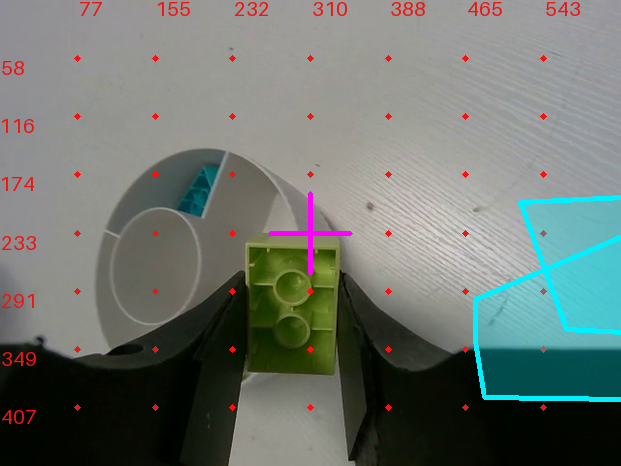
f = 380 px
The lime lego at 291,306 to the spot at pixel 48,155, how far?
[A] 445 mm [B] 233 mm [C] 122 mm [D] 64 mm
[A]
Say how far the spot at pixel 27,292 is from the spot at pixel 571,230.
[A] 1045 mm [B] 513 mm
[B]
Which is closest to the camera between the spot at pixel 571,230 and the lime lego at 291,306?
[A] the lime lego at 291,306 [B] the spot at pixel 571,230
[A]
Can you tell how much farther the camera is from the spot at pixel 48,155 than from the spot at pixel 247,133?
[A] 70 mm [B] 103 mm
[B]
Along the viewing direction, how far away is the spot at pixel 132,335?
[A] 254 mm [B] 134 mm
[A]
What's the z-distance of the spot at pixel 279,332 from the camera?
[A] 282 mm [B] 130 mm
[B]
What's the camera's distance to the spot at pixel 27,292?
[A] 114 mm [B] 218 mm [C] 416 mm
[C]
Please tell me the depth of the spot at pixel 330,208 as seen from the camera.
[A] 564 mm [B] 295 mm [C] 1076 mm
[B]
